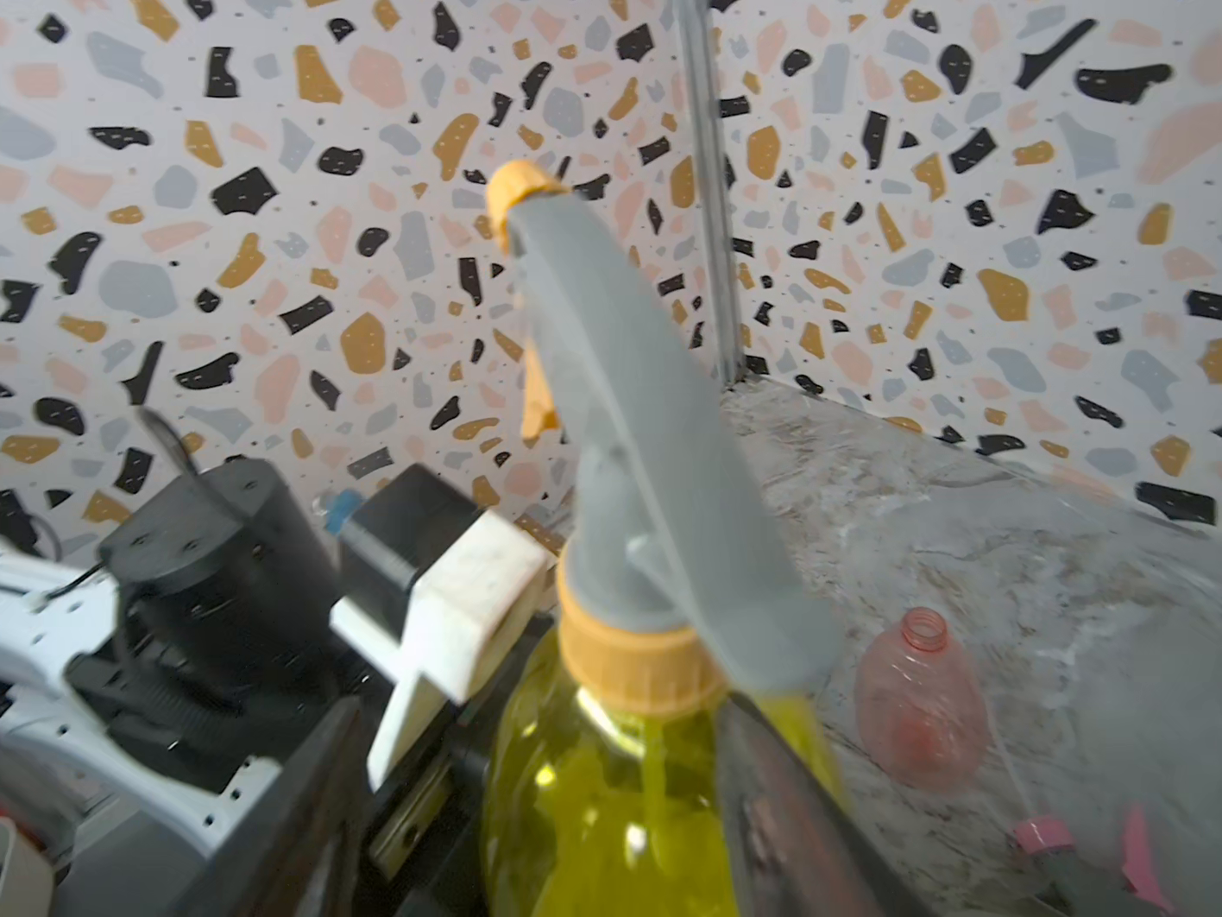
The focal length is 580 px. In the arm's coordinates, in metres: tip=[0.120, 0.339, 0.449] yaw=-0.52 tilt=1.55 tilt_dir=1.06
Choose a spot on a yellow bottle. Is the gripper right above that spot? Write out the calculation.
Yellow bottle: at (604, 806)
Where the gripper would land: (578, 803)
Error right in the image ≈ 0.005 m
Error up in the image ≈ -0.001 m
Image right, in the arm's axes = (cos(yaw), sin(yaw)) = (cos(-0.52), sin(-0.52)) = (0.868, -0.497)
Image up, in the arm's axes = (-sin(yaw), cos(yaw)) = (0.497, 0.868)
Move = error right · image right + error up · image up = 0.005 · (0.868, -0.497) + (-0.001) · (0.497, 0.868) = (0.004, -0.003) m
Goal = tip + move = (0.120, 0.339) + (0.004, -0.003) = (0.124, 0.336) m
Distance to move = √(0.004² + (-0.003)²) = 0.005 m
Lined up (within 0.02 m)? 0.005 < 0.02, so yes
